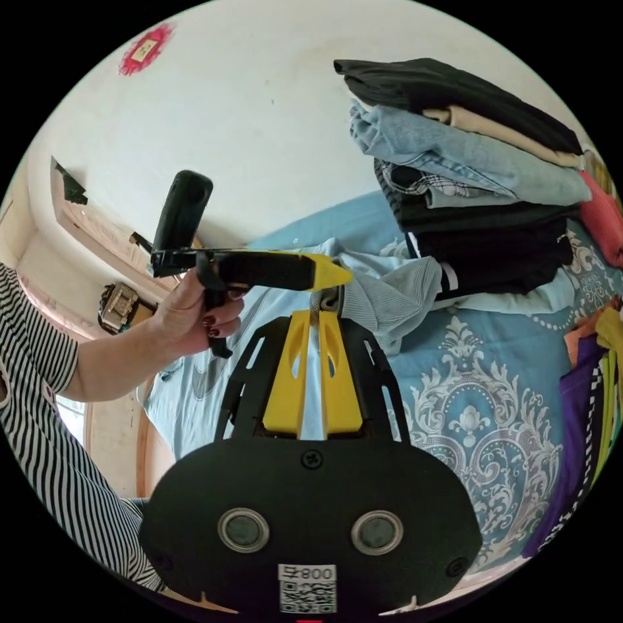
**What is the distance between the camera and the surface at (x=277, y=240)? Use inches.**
It's roughly 33.6 inches from the lens.

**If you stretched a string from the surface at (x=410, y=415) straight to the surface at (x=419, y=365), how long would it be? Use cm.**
~9.1 centimeters

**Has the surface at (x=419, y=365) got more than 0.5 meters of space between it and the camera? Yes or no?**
no

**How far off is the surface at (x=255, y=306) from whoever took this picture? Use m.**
Depth: 0.667 meters.

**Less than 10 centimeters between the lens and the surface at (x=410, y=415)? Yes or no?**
no

